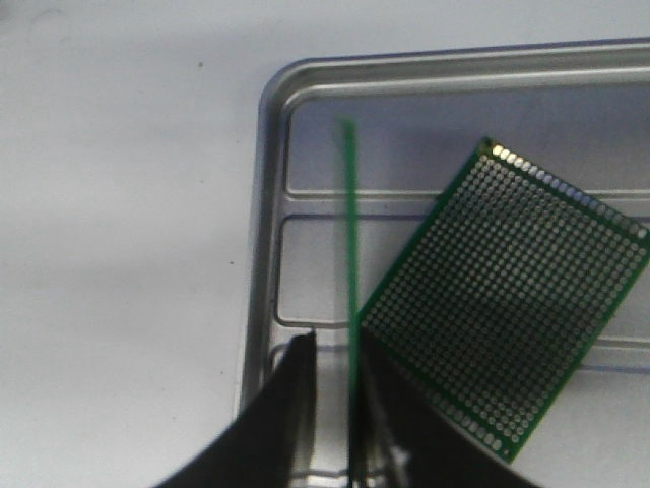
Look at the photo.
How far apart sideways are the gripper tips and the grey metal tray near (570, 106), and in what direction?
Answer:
right 3.1 inches
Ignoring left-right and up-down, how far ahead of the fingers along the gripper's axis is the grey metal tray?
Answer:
2.8 inches
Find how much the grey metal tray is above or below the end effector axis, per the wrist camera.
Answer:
up 2.0 inches
